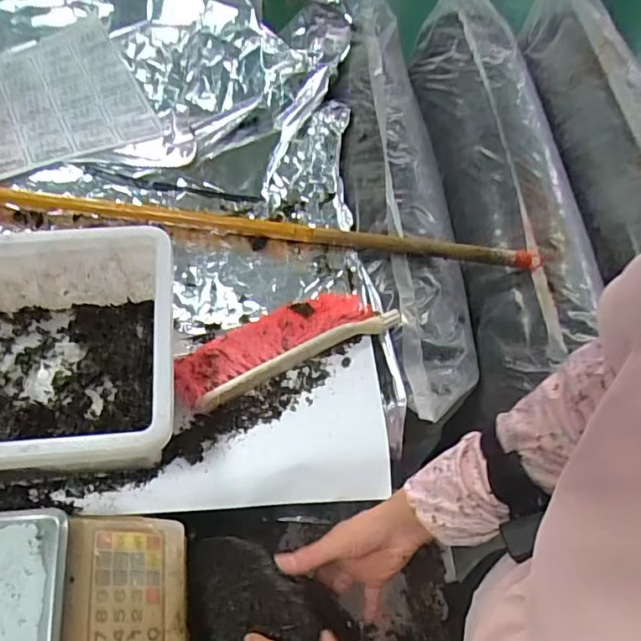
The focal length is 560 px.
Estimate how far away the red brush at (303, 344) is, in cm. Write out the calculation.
Edges: (184, 408), (399, 311)
Real size across the view ≈ 29.4 cm
Size in pixels = √((399 − 184)² + (408 − 311)²) = 236 px
Distance = focal length × real size ÷ size in pixels = 560 × 29.4 ÷ 236 = 69.8 cm
